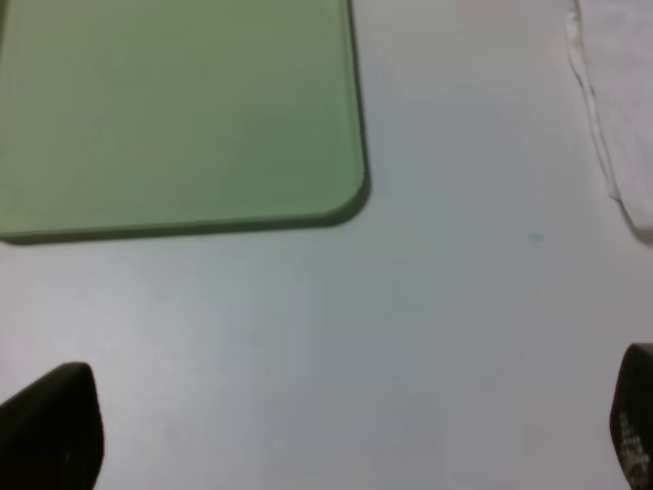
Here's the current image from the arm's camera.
closer one? the point at (357, 308) / the point at (610, 20) -> The point at (357, 308) is nearer the lens.
how far away is the tray at pixel (183, 113) from the point at (357, 308) -> Estimated: 18.3 cm.
Is it more than 32 cm from the camera to the tray at pixel (183, 113)? -> Yes.
Work out how far the point at (432, 78) is from the point at (123, 248). -> roughly 24.8 cm
Judge whether the point at (123, 248) lies more than 90 cm away from the camera. -> No.
